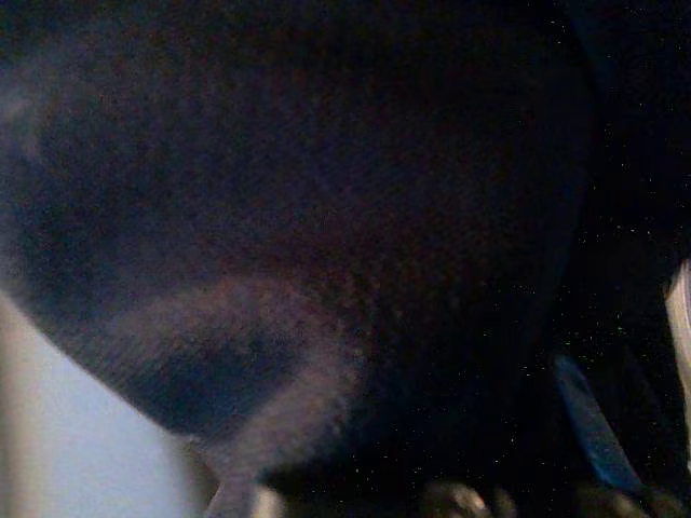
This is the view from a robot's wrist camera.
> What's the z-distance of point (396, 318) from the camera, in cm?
6.5 cm
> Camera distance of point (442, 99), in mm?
67 mm
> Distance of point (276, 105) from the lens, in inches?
2.6 in
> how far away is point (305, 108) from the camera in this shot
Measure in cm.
6.6 cm
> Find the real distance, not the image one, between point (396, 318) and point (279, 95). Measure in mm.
38 mm
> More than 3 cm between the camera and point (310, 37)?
yep
